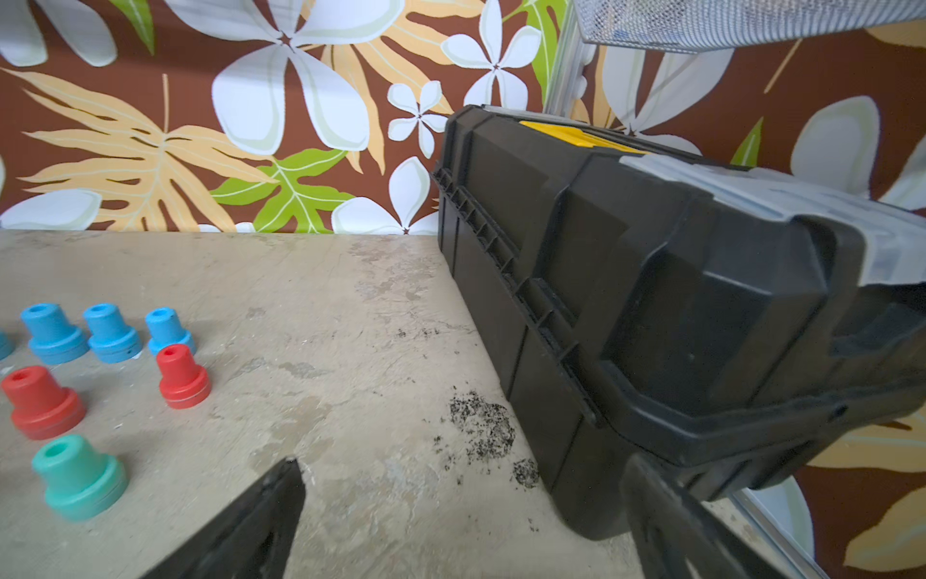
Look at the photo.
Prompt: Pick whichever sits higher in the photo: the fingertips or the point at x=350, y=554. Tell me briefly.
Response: In the photo, the fingertips appear higher than the point at x=350, y=554.

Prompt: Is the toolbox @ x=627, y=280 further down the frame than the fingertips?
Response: No.

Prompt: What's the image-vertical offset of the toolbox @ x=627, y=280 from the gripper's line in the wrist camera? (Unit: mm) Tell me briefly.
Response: Roughly 32 millimeters up.

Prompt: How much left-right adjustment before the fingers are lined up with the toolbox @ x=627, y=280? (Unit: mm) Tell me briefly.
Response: 66 millimeters to the right or so.

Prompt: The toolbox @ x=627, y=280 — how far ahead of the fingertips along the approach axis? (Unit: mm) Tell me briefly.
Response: 57 millimeters along the approach axis.

